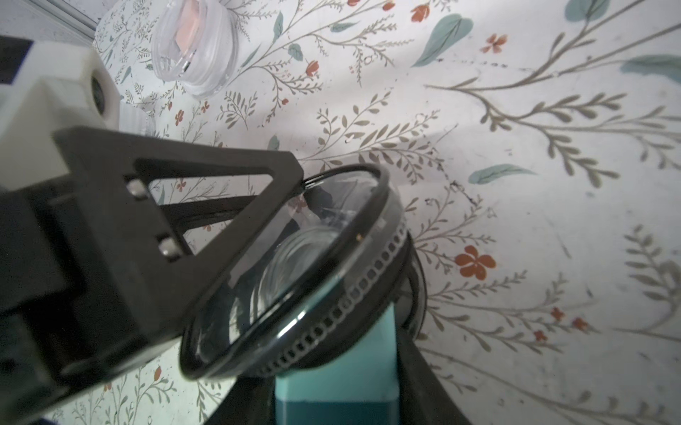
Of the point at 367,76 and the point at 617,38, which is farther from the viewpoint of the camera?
the point at 367,76

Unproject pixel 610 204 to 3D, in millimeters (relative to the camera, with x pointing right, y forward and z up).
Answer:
(104, 90, 1)

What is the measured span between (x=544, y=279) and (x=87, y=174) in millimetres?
160

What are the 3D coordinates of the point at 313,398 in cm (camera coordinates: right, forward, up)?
(-0.7, 6.9, -5.2)

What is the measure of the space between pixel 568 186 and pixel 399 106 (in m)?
0.09

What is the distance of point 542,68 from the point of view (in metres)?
0.11

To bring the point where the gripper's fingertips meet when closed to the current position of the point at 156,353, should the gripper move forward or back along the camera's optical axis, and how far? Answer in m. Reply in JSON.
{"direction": "back", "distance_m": 0.021}

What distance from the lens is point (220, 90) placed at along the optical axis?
23.2 centimetres

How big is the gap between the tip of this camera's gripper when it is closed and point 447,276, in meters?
0.06

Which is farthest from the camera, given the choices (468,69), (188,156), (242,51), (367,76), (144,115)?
(144,115)

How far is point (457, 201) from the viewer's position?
11.5cm

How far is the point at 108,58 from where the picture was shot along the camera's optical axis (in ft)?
1.40

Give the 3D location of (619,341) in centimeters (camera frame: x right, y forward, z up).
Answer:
(9.7, 8.2, -4.3)

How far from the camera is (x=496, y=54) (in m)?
0.12

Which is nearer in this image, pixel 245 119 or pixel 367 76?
pixel 367 76

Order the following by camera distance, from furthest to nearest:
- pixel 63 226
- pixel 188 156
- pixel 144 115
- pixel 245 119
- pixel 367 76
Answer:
pixel 144 115 > pixel 245 119 > pixel 367 76 > pixel 188 156 > pixel 63 226

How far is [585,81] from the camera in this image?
0.10 meters

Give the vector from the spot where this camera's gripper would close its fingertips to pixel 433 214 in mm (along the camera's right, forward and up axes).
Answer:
(47, 23, 48)

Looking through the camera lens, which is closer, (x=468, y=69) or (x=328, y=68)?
(x=468, y=69)

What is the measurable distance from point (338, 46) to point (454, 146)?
11.1 cm

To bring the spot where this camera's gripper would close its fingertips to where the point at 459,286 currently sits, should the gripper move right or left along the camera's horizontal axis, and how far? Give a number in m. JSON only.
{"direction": "right", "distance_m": 0.055}

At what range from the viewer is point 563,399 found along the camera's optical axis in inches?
3.36

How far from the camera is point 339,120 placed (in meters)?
0.16

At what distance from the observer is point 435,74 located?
0.13m

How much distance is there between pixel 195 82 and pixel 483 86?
234 mm

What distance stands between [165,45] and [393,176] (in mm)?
260
